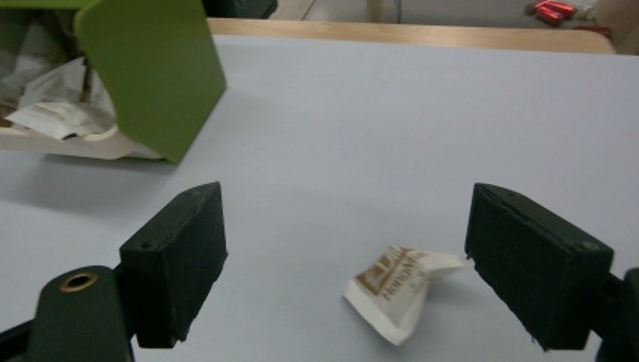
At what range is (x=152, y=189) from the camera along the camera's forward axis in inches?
10.32

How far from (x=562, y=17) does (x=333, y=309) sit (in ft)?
7.525

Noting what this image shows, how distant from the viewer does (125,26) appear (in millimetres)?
206

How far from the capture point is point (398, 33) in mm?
436

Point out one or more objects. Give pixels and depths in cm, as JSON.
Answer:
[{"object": "small white packet", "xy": [398, 290], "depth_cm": 17.9}]

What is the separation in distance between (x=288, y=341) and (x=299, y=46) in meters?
0.329

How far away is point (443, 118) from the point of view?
29.1 centimetres

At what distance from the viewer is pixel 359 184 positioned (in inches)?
9.82

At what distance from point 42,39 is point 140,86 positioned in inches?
4.00

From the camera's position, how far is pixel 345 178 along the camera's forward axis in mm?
254

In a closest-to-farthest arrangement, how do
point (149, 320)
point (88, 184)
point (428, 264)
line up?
point (149, 320), point (428, 264), point (88, 184)

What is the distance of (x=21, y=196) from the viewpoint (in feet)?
0.880

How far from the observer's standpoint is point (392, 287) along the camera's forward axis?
0.181 metres

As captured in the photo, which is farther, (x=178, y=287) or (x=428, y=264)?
(x=428, y=264)

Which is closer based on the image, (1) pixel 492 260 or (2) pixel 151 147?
(1) pixel 492 260

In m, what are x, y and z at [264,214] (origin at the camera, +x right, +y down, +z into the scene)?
(-0.039, 0.025, 0.238)

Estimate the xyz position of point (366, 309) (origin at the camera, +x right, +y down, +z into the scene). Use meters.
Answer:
(0.027, 0.073, 0.185)

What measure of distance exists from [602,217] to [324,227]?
185mm
